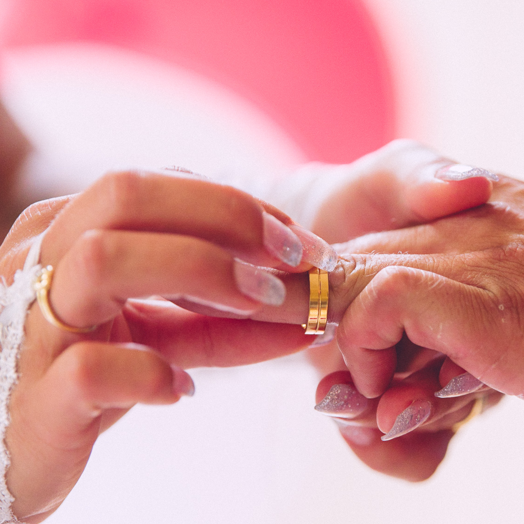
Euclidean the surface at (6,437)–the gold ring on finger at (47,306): 4.4 centimeters.
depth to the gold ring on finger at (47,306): 18.9 centimeters.
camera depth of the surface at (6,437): 19.8 centimeters.
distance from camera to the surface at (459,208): 27.4 centimeters.
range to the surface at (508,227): 26.5 centimeters.
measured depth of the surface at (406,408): 24.5 centimeters.
